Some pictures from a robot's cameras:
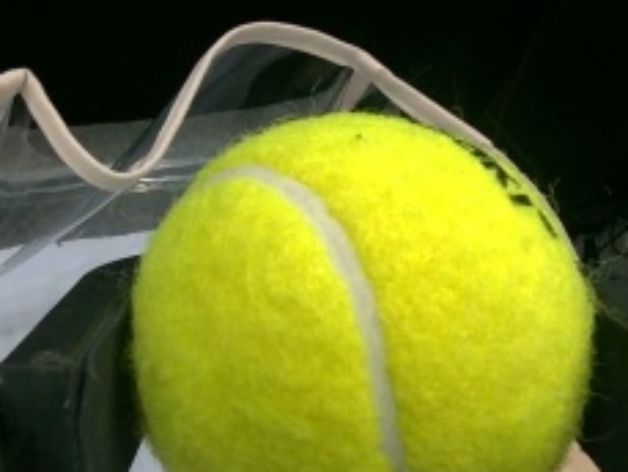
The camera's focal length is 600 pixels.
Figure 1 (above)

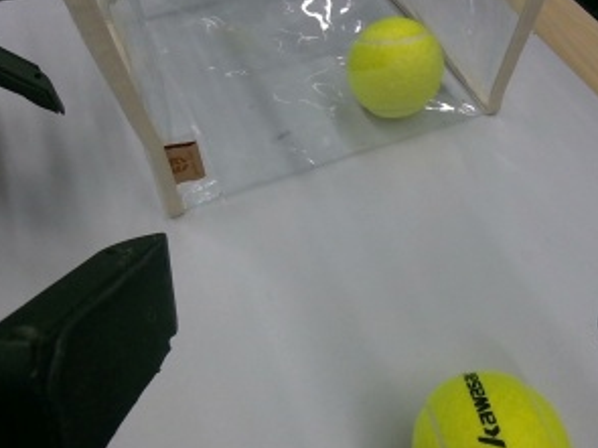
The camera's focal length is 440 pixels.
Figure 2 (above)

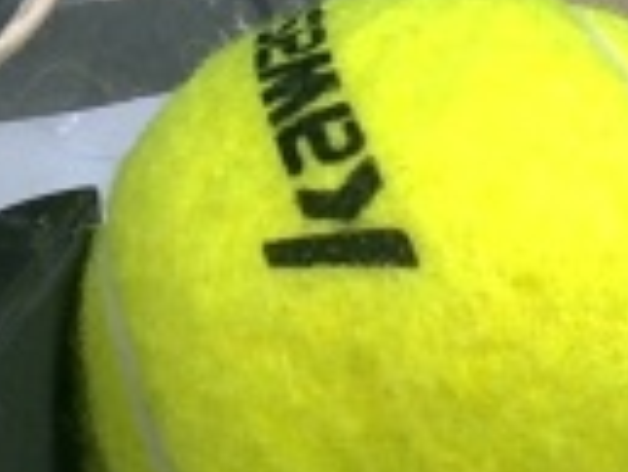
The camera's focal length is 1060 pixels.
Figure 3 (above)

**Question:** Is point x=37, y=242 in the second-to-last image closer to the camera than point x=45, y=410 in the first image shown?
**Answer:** Nope.

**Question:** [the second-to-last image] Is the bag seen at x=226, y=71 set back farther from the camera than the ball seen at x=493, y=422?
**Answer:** Yep.

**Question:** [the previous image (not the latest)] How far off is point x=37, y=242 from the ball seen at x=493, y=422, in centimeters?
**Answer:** About 27.3 centimetres.

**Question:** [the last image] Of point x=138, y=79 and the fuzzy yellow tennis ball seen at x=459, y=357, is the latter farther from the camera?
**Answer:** Nope.

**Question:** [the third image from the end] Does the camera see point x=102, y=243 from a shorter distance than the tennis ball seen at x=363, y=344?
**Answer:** Nope.

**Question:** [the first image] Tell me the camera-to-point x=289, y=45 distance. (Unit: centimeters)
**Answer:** About 28.7 centimetres.

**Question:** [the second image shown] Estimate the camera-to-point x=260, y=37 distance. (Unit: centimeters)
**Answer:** About 37.5 centimetres.

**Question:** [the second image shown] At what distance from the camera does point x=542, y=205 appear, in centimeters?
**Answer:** About 28.1 centimetres.

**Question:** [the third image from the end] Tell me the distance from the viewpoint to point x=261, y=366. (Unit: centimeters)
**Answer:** About 6.5 centimetres.

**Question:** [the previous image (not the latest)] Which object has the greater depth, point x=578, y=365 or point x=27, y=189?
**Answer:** Point x=27, y=189.

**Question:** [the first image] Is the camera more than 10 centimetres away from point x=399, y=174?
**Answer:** Nope.

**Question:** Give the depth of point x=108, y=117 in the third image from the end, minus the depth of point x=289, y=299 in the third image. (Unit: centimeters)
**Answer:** 118.3 centimetres.

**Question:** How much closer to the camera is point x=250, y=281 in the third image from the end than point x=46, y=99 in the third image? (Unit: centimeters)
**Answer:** 33.8 centimetres.

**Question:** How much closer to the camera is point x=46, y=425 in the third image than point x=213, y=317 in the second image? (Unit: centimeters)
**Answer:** 17.5 centimetres.

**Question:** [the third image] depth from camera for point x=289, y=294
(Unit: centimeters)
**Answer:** About 7.3 centimetres.

